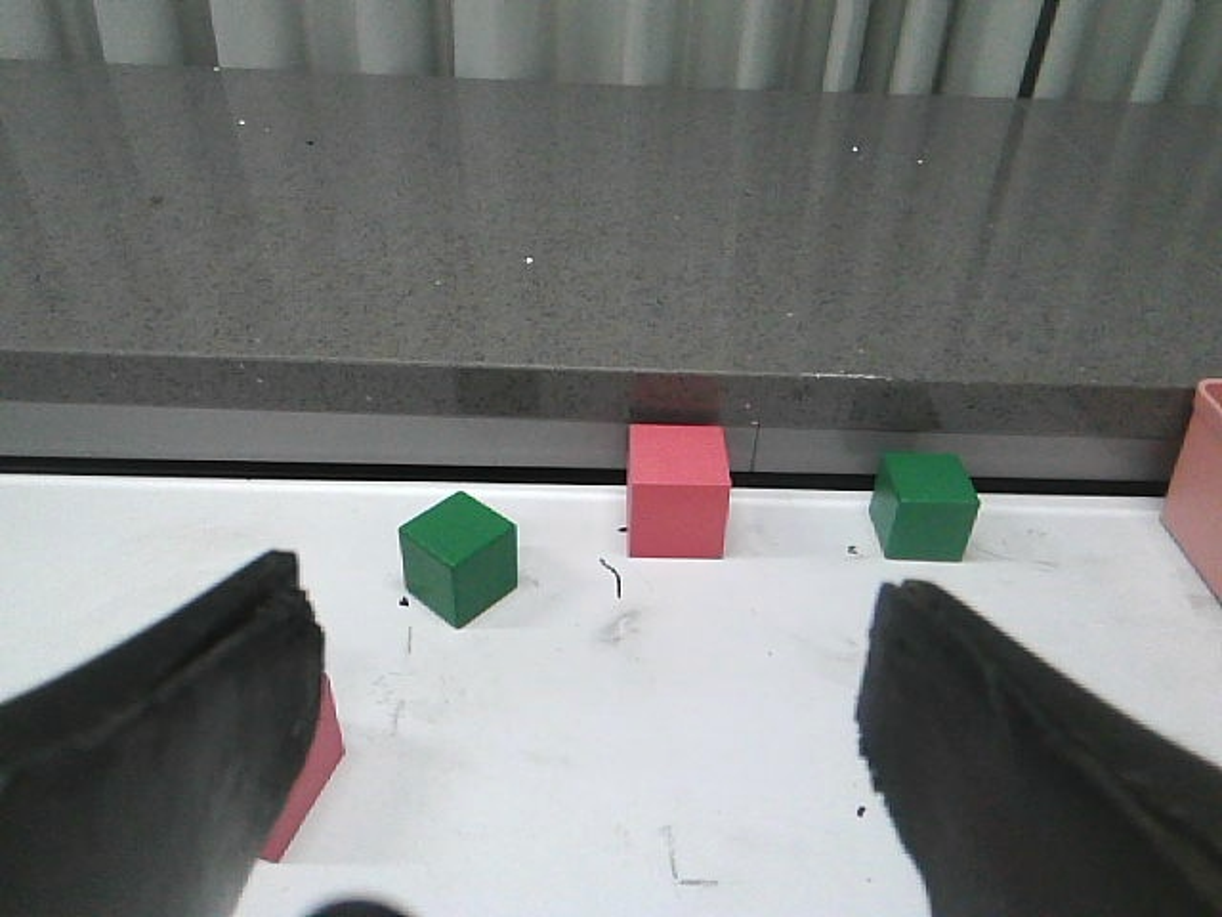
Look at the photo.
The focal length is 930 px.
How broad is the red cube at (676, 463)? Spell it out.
fifty-eight millimetres
